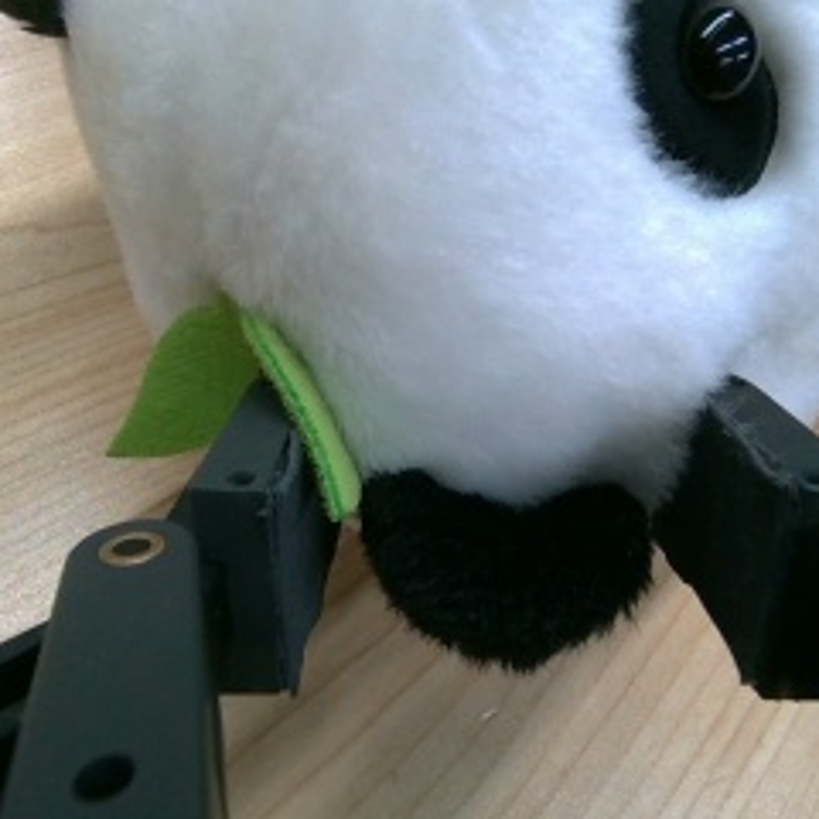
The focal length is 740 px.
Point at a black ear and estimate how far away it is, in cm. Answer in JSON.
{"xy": [510, 571], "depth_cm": 9.2}
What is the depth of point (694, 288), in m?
0.087
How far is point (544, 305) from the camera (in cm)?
8.3
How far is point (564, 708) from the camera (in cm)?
13.1
